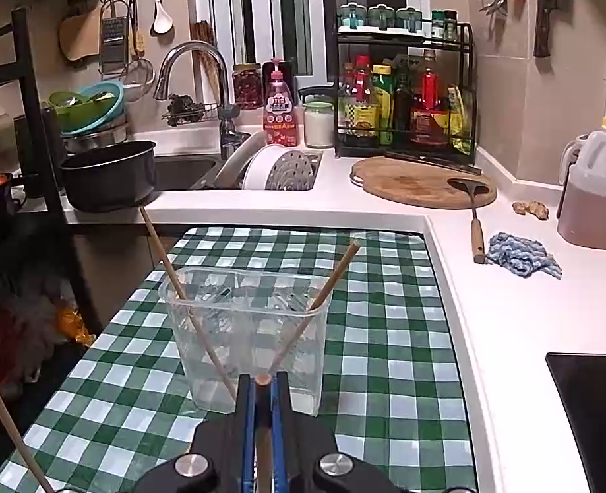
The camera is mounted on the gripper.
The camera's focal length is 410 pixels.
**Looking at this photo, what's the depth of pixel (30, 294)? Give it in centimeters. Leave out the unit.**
88.8

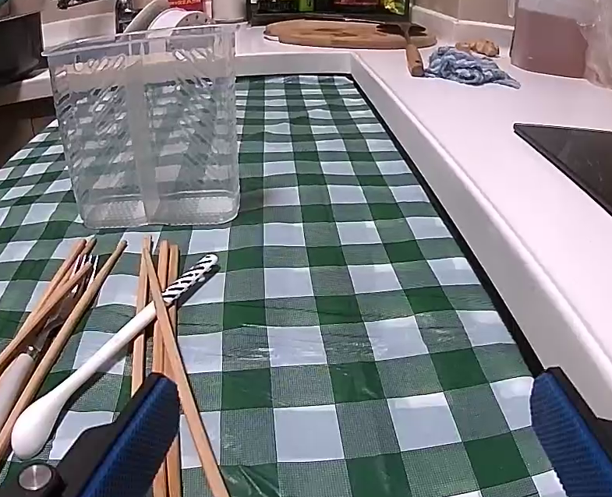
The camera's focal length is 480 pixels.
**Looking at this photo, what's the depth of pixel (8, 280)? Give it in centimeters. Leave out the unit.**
31.6

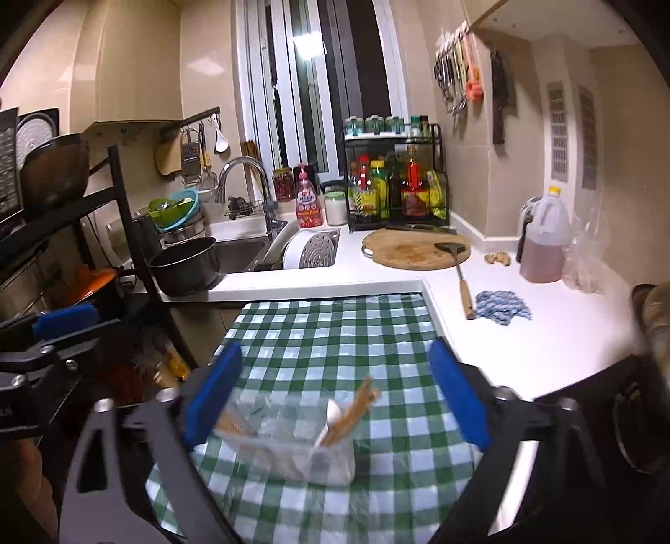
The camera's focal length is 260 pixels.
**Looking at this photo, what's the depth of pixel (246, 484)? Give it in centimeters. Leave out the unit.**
25.5

